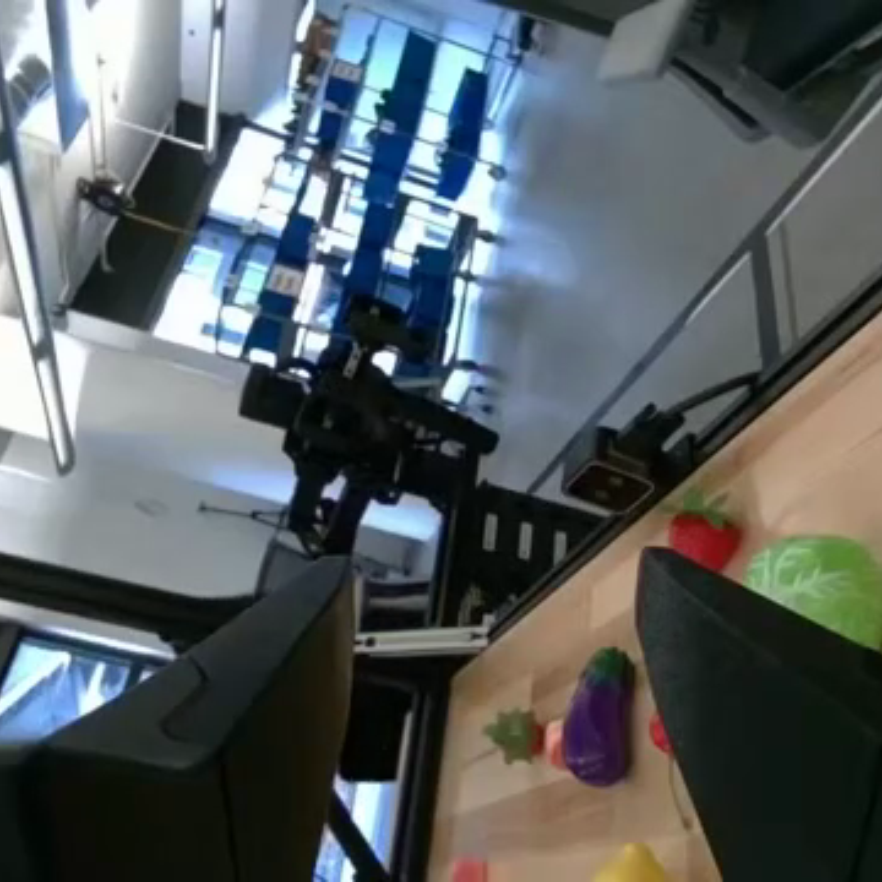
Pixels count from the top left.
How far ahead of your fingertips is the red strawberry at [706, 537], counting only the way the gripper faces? 9.9 in
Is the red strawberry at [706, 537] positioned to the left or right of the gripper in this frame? Right
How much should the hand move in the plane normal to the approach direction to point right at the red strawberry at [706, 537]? Right by 5.1 in, then down by 4.6 in
